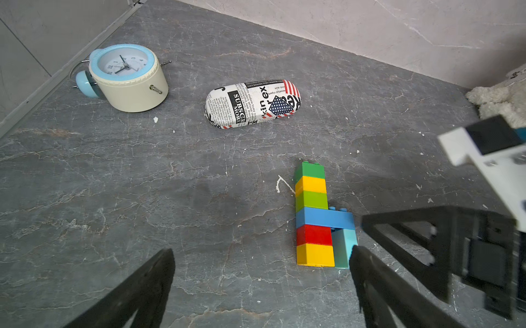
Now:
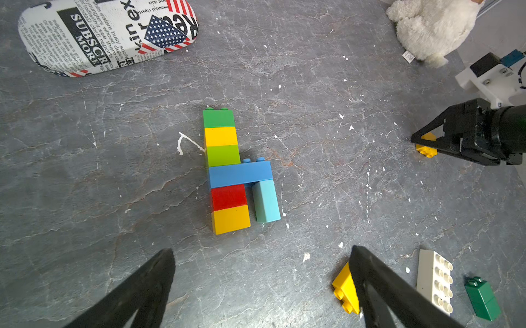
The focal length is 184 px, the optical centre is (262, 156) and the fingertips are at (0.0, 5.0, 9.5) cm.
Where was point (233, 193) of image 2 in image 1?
[321, 233]
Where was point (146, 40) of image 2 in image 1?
[269, 110]
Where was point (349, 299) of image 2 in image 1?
out of view
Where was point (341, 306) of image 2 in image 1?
out of view
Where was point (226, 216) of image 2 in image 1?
[315, 251]
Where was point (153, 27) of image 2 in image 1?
[275, 102]
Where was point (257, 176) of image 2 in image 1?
[342, 223]
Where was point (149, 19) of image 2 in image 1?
[273, 98]
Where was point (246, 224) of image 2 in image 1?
[331, 263]
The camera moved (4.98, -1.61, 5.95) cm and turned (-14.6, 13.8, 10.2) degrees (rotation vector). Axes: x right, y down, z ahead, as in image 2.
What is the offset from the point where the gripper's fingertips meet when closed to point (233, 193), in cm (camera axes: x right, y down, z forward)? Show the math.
Match in image 1: (321, 233)
Lens distortion: small
Without the rotation = (321, 233) rotated by (14.6, -13.8, -10.2) degrees = (280, 173)
Parallax in x = 280 - 233 = 47 px
Pixels from centre = 280 - 262 = 18 px
Depth = (focal length * move right - pixels from centre * move ahead) / parallax = (184 * 4.98 - 18 * 5.95) / 47 = (916.32 - 107.1) / 47 = 809.22 / 47 = 17.2 cm
Right of the camera ≈ -2.7 cm
Down from the camera ≈ 3.2 cm
From the fingertips = (right, down, depth) - fingertips = (-2.7, 3.2, 17.2) - (0.0, 5.0, 9.5) = (-2.7, -1.8, 7.7) cm
Between the fingers? no
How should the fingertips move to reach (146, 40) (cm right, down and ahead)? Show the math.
Match in image 1: (269, 110)
Lens distortion: small
Without the rotation = (269, 110) rotated by (14.6, -13.8, -10.2) degrees = (208, 57)
Parallax in x = 208 - 146 = 62 px
Pixels from centre = 208 - 262 = -54 px
Depth = (focal length * move right - pixels from centre * move ahead) / parallax = (184 * 4.98 - (-54) * 5.95) / 62 = (916.32 - (-321.3)) / 62 = 1237.62 / 62 = 20.0 cm
Right of the camera ≈ -12.6 cm
Down from the camera ≈ -11.9 cm
From the fingertips = (right, down, depth) - fingertips = (-12.6, -11.9, 20.0) - (0.0, 5.0, 9.5) = (-12.6, -16.9, 10.5) cm
Between the fingers? no
